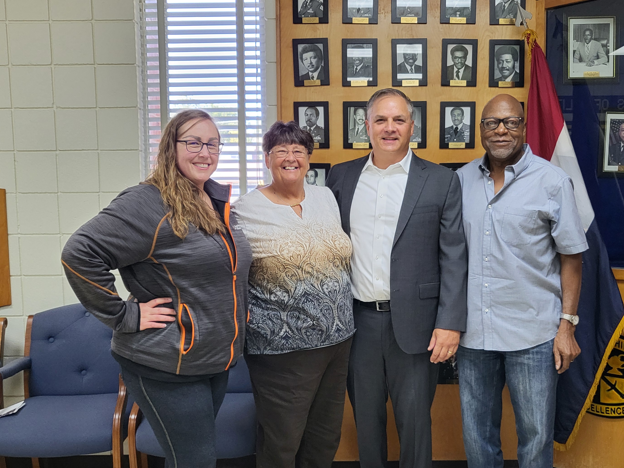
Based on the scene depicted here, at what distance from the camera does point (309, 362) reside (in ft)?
6.58

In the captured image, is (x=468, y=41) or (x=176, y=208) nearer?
(x=176, y=208)

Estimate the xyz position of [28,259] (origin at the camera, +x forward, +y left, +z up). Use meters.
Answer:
(3.00, 1.43, -0.14)

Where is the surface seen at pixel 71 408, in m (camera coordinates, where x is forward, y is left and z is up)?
(2.56, 1.06, -0.78)

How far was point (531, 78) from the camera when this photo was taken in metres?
2.67

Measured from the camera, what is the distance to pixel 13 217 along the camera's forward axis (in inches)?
118

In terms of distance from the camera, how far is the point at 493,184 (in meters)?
2.15

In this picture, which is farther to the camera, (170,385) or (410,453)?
(410,453)

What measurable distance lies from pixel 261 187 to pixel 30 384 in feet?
5.34

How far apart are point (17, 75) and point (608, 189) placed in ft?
9.80

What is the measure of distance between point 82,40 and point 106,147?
53cm

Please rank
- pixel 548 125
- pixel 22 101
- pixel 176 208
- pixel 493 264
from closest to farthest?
pixel 176 208 → pixel 493 264 → pixel 548 125 → pixel 22 101

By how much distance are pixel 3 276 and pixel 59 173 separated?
1.96ft

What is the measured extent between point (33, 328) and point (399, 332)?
186 cm

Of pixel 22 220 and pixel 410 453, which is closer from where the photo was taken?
pixel 410 453

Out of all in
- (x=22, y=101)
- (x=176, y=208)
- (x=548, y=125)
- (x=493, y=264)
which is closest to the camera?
(x=176, y=208)

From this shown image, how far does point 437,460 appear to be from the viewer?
2.80m

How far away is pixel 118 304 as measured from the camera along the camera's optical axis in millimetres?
1729

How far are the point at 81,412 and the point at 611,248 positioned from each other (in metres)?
2.59

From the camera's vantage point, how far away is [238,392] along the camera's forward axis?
270 cm

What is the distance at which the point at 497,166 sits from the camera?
7.06ft

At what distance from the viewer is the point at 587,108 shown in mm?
2696

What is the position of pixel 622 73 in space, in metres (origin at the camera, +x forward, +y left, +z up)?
(2.62, -1.50, 0.77)
